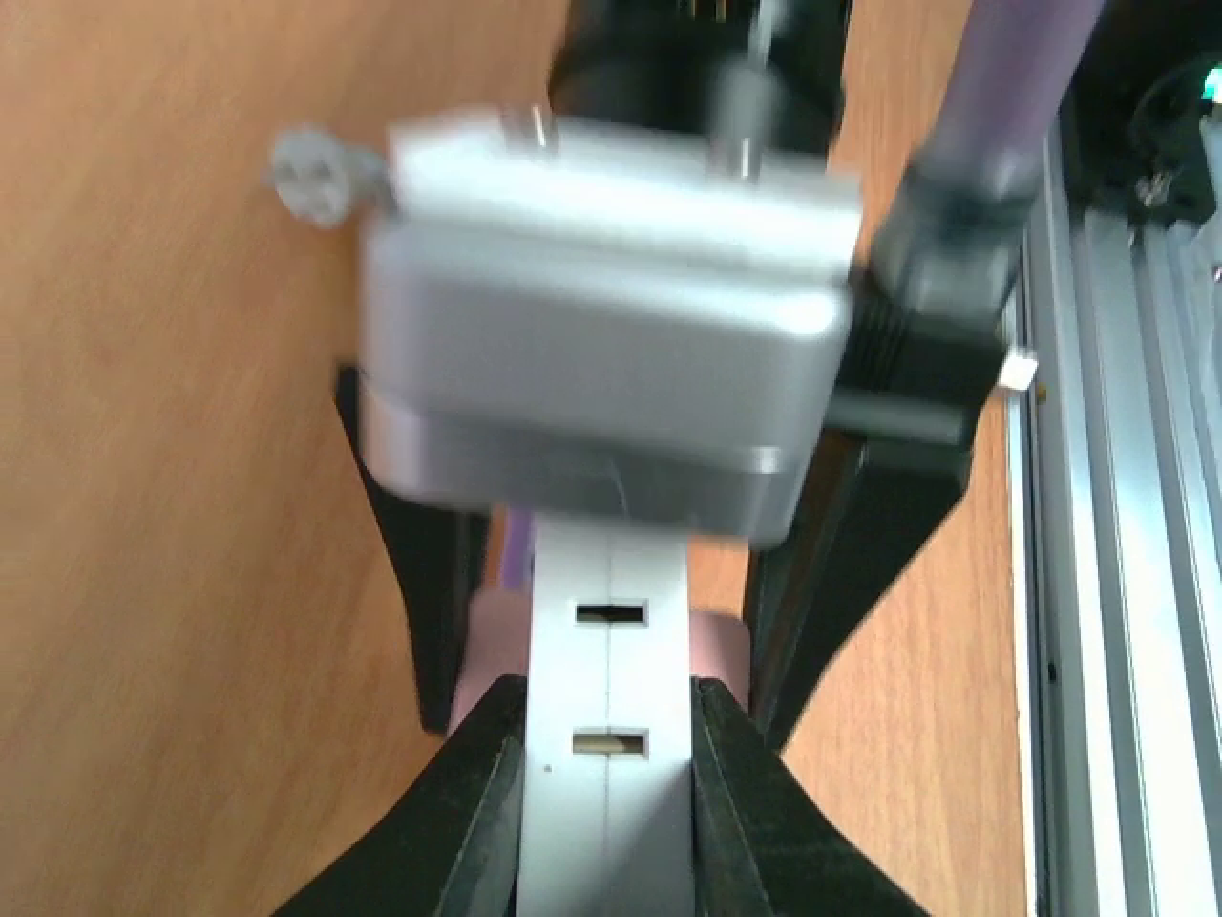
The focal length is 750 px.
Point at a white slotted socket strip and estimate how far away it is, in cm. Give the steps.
Location: (604, 816)
Edges: (527, 716), (690, 716)
Apparent size = 690 - 527 = 163 px
Real size ≈ 1.6 cm
Distance = focal length * real size / apparent size = 750 * 1.6 / 163 = 7.4 cm
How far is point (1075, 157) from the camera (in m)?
0.362
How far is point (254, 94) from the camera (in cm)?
32.8
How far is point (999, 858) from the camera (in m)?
0.231
